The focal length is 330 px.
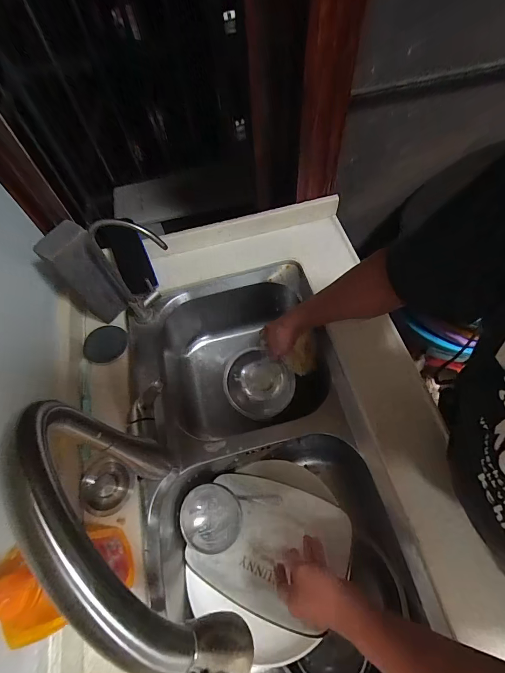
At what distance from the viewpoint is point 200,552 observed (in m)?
0.610

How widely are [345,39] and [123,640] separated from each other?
2.161ft

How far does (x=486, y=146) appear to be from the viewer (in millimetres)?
731

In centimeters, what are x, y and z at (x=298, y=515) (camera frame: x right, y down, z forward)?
(8.2, 32.0, 59.4)

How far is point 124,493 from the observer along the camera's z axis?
555 mm

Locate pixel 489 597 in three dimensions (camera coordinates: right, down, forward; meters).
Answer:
(0.317, 0.349, 0.445)

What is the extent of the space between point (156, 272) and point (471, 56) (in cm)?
69.5

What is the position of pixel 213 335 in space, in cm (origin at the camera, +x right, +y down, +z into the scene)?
(-10.2, -0.2, 86.5)

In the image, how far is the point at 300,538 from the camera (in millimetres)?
577

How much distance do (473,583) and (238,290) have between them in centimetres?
64.2

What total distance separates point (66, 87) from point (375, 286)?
1383mm

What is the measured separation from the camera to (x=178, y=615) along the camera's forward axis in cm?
56.5

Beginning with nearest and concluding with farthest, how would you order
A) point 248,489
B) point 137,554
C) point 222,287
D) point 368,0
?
1. point 368,0
2. point 137,554
3. point 248,489
4. point 222,287

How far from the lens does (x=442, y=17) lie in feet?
1.636

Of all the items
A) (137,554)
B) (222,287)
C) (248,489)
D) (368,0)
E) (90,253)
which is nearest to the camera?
(368,0)

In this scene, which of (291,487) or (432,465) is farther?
(291,487)

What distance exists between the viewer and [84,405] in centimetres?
60.4

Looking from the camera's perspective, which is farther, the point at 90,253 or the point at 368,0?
the point at 90,253

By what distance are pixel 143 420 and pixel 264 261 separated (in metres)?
0.429

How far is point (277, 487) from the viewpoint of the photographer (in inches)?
25.00

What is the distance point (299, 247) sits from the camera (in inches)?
30.57

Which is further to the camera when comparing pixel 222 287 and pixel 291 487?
pixel 222 287

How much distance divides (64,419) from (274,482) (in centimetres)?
45.1
